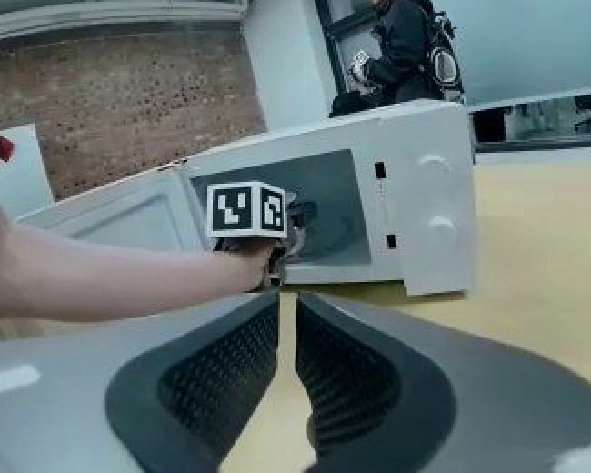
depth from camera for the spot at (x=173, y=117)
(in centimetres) around 270.3 cm
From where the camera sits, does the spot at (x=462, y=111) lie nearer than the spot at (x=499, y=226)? yes
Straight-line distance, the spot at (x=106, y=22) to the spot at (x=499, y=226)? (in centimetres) around 334.2 cm
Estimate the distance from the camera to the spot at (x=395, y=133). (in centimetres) around 28.5 cm
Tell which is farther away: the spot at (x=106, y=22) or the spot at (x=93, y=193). the spot at (x=106, y=22)
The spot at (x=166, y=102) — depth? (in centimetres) around 260.7 cm
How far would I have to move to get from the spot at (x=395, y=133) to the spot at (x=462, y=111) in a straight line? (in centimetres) around 7.9 cm
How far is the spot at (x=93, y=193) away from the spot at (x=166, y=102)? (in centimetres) around 293.9 cm
